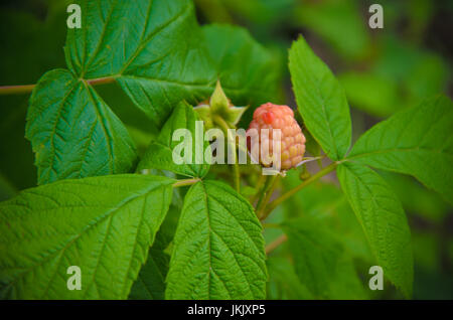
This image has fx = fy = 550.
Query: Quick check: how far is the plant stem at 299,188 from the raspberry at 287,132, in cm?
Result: about 2.2 cm
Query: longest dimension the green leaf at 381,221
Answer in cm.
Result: about 3.8 cm
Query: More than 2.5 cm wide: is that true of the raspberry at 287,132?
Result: nope
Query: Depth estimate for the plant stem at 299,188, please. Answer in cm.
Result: about 16.1 cm
